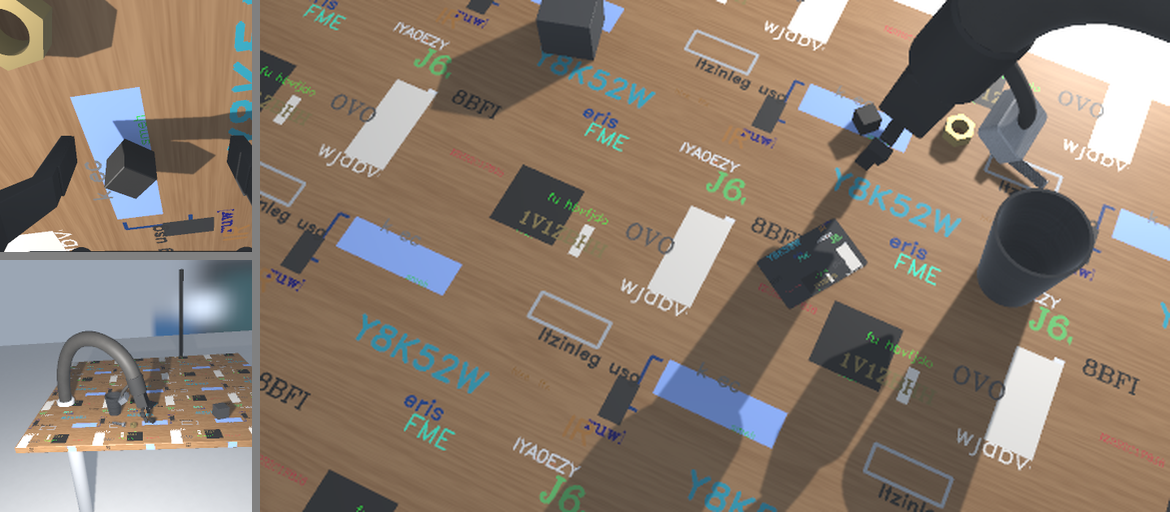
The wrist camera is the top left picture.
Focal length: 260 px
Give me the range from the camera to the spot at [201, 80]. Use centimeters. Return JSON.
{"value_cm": 11.6}
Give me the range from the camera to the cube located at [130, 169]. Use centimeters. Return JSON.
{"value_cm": 12.8}
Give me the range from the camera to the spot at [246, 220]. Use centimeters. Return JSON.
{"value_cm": 19.8}
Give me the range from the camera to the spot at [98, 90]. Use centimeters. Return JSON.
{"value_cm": 12.1}
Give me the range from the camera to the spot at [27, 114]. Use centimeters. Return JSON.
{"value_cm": 13.0}
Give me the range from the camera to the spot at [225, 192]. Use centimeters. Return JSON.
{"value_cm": 17.4}
